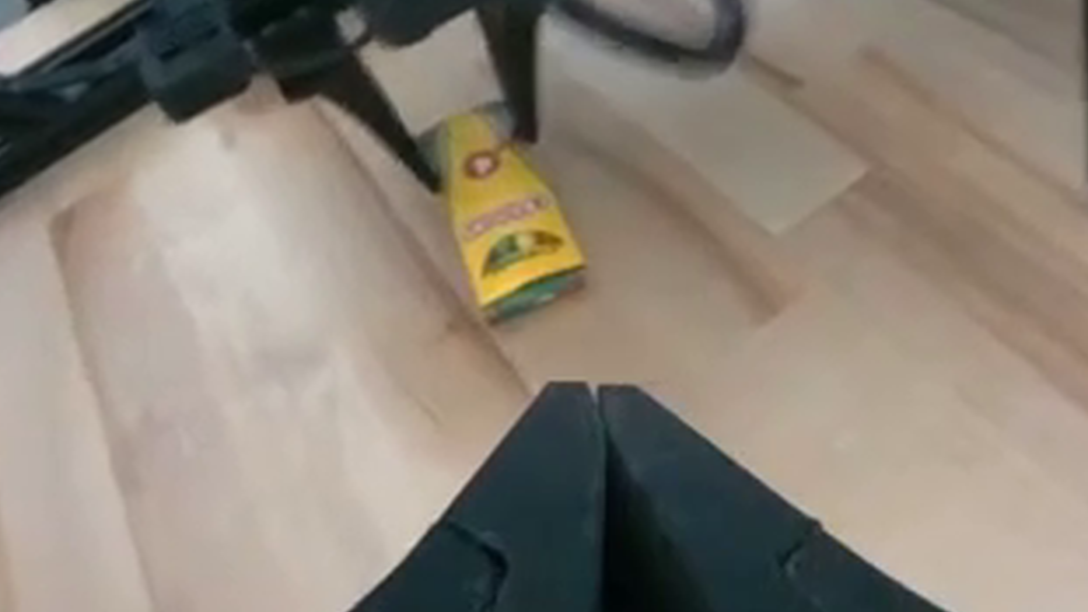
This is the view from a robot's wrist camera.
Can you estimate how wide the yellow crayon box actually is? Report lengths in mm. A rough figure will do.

36

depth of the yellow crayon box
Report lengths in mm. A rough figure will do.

379

